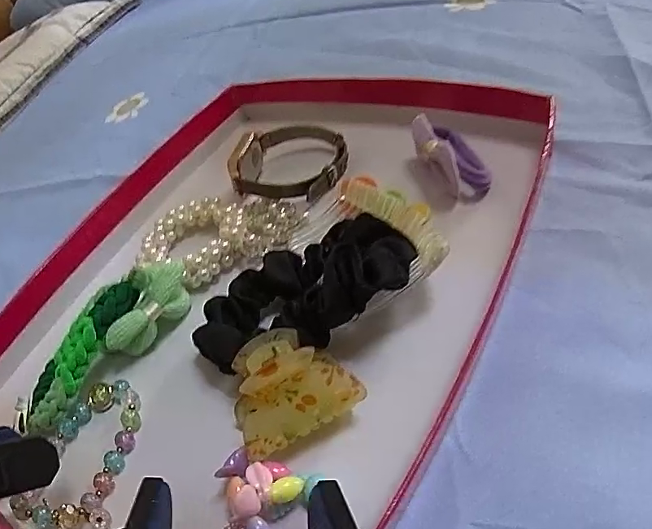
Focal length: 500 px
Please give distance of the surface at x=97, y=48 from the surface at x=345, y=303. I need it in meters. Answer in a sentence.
Going straight from the surface at x=97, y=48 to the surface at x=345, y=303 covers 0.657 meters.
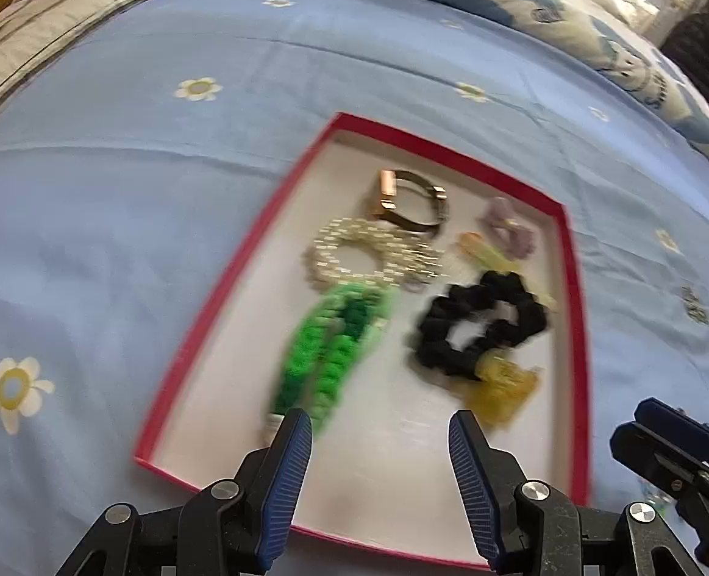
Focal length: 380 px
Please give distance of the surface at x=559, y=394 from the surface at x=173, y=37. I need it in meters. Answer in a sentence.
Going straight from the surface at x=559, y=394 to the surface at x=173, y=37 covers 0.558 meters.
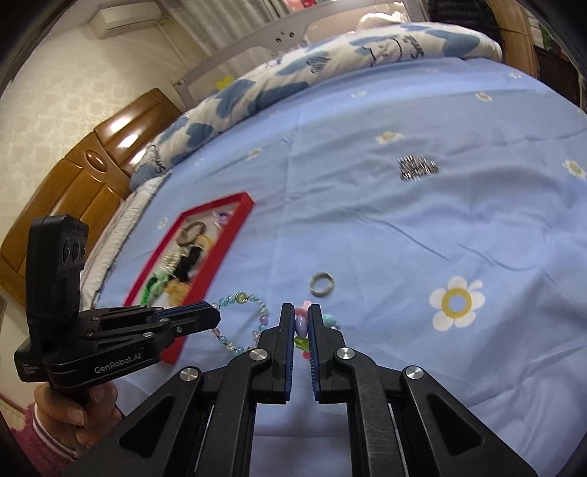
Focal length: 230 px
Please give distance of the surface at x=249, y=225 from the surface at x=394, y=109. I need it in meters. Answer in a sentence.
Going straight from the surface at x=249, y=225 to the surface at x=394, y=109 covers 0.379 meters.
